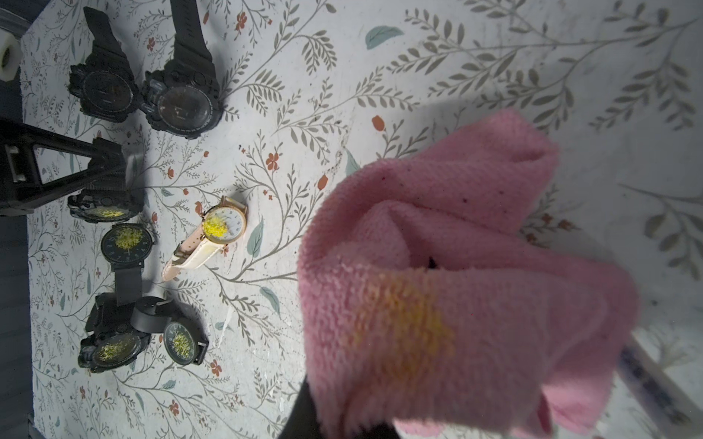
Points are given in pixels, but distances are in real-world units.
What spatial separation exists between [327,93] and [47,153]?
561 mm

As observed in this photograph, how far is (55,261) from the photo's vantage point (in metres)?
0.40

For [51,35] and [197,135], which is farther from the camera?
[51,35]

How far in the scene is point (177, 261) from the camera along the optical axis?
21.7 cm

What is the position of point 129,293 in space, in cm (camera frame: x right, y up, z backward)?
(-22.6, -7.0, -24.4)

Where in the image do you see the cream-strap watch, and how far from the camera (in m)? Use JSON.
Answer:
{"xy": [222, 225], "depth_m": 0.190}

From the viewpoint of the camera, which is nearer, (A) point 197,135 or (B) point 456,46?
(B) point 456,46

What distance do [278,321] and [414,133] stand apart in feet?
0.51

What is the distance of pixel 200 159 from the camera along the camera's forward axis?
0.23 m

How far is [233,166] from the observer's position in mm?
208

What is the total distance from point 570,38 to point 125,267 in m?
0.36

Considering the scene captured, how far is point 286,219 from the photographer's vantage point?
0.606 ft

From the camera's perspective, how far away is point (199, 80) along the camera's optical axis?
18.2 centimetres

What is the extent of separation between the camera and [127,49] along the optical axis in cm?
28.1

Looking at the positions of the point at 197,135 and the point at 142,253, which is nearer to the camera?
the point at 197,135

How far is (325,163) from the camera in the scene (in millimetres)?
169

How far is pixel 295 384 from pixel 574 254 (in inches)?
4.97

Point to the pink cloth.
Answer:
(457, 286)

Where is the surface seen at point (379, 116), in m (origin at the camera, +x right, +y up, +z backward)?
(0.016, 0.058, -0.152)
